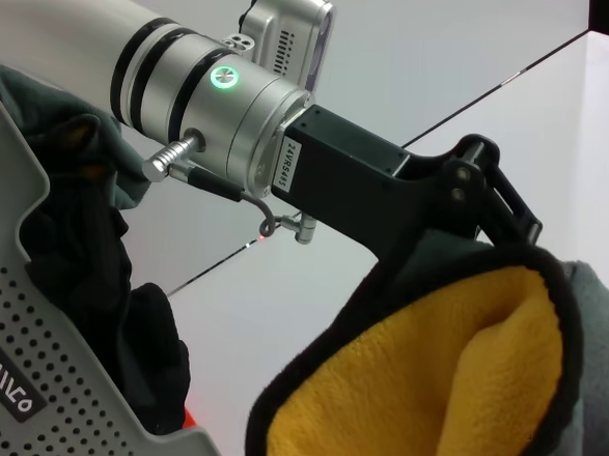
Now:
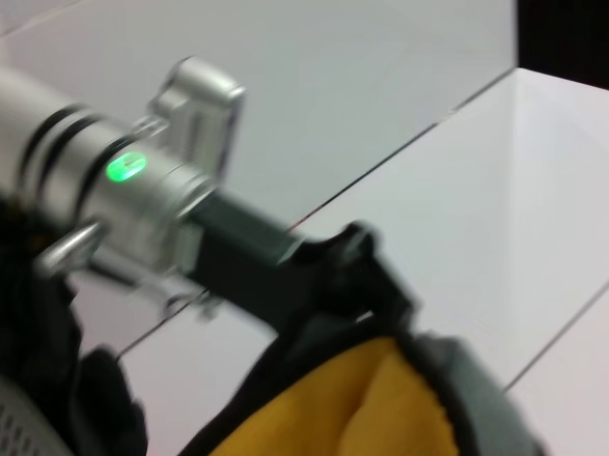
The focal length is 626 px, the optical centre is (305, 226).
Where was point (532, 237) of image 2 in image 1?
[599, 206]
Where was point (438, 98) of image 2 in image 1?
[506, 57]
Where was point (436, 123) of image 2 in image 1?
[501, 85]
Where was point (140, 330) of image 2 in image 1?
[187, 273]
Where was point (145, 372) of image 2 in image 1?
[190, 315]
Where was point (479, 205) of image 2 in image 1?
[543, 170]
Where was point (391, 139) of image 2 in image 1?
[453, 97]
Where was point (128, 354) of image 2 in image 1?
[173, 297]
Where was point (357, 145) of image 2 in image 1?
[417, 101]
